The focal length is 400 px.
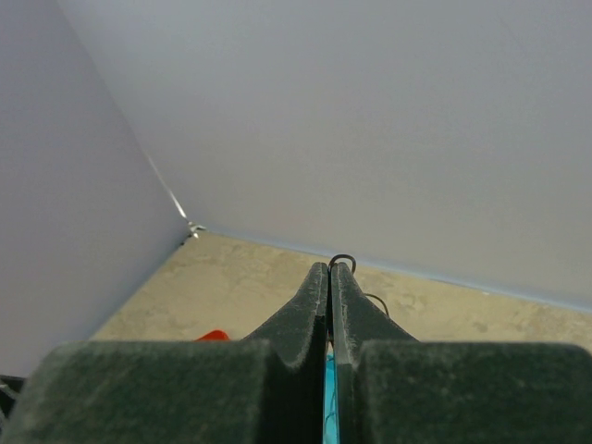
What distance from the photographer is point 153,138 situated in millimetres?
892

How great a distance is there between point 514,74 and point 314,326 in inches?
17.85

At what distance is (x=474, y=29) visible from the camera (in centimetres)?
41.8

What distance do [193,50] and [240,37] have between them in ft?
0.34

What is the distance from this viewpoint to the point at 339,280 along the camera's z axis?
0.388ft

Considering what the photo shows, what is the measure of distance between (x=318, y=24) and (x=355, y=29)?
0.05 meters

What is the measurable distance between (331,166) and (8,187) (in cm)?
56.6

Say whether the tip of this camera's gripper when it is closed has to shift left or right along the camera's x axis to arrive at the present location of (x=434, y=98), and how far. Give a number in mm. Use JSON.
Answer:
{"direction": "right", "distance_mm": 161}

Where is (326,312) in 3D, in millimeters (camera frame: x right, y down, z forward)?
(8, 22, 98)

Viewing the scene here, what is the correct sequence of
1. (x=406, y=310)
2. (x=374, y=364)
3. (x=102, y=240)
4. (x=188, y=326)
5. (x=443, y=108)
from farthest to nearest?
(x=102, y=240) → (x=188, y=326) → (x=406, y=310) → (x=443, y=108) → (x=374, y=364)

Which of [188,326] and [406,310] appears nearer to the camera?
[406,310]

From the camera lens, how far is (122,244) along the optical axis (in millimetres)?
936

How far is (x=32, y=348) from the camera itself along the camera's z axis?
31.94 inches

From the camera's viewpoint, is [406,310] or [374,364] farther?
[406,310]

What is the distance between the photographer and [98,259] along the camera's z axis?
895 millimetres

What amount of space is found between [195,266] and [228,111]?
1.252 feet

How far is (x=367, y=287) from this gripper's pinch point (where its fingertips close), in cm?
60.7

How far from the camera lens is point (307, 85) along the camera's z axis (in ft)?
1.92

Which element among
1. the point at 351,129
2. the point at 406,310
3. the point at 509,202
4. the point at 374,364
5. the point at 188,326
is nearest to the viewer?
the point at 374,364

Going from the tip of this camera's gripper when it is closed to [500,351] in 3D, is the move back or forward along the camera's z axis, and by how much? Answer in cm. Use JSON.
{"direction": "back", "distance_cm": 11.7}

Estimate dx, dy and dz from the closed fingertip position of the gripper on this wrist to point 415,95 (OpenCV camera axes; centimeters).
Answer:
(14.1, -17.9, 35.5)

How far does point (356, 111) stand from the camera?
1.862 ft

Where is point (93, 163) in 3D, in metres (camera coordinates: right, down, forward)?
(-0.411, -0.120, 0.861)

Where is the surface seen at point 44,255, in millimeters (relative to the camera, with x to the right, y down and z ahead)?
(-478, 65, 809)

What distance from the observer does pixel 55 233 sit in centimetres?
82.0

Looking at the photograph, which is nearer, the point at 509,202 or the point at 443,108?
the point at 443,108

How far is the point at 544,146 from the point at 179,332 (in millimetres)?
687
